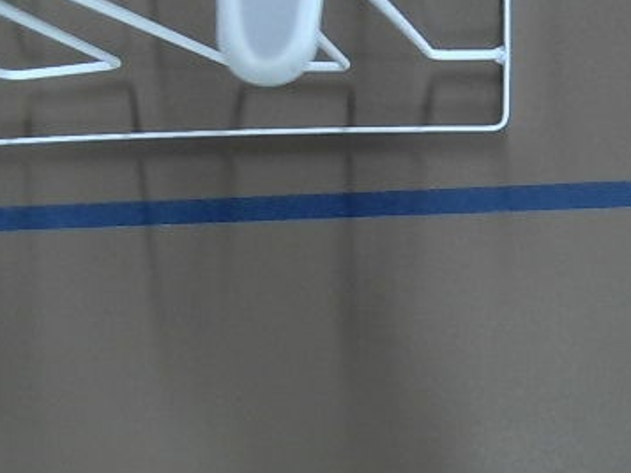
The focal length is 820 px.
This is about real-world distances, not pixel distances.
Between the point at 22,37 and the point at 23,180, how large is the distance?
56 mm

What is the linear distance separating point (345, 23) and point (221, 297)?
0.12m

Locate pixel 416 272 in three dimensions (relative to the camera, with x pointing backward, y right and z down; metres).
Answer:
(-0.314, 0.039, 0.014)

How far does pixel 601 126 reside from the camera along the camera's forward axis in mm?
295

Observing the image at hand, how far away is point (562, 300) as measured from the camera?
0.30 metres

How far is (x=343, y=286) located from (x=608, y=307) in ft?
0.33

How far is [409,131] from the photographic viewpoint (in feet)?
0.98

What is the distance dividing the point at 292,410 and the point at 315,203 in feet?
0.27

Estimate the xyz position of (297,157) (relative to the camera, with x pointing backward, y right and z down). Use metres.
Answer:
(-0.317, -0.007, -0.030)

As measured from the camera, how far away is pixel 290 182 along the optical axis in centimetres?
31.9

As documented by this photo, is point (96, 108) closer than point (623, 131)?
No

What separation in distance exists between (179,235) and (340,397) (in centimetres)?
9.1

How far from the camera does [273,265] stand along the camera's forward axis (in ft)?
1.06

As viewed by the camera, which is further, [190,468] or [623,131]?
[190,468]

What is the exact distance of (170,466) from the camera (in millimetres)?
341

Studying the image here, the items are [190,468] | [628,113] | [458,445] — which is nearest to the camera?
[628,113]

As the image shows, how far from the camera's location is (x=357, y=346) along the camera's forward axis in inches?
12.66

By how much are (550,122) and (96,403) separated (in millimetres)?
213

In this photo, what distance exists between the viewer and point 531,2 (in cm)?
29.5

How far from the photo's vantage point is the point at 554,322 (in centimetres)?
30.7

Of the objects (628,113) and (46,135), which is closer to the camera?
(628,113)

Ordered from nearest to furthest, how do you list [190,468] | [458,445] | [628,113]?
[628,113], [458,445], [190,468]

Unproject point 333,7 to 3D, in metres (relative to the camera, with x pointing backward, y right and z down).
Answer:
(-0.308, 0.007, -0.086)
